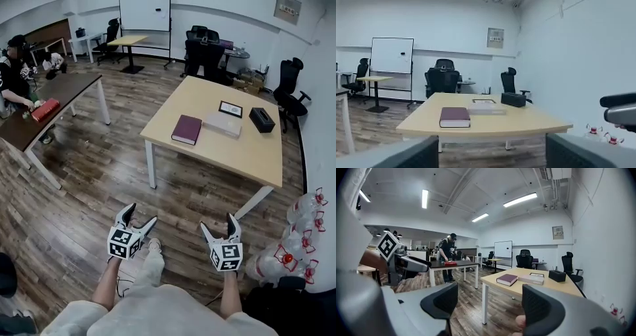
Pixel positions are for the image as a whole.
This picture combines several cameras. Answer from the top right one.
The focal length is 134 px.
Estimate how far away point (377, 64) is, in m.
2.85
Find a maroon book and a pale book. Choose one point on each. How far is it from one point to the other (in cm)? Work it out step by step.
Maroon book: at (454, 118), depth: about 65.8 cm
Pale book: at (485, 107), depth: about 92.3 cm
Gap across the image: about 14.5 cm
Depth gap = 92.3 - 65.8 = 26.5 cm
Straight-line distance = sqrt(gap across the image^2 + depth gap^2) = sqrt(14.5^2 + 26.5^2) = 30.2 cm
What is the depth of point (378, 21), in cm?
292.9
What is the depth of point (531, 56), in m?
2.95
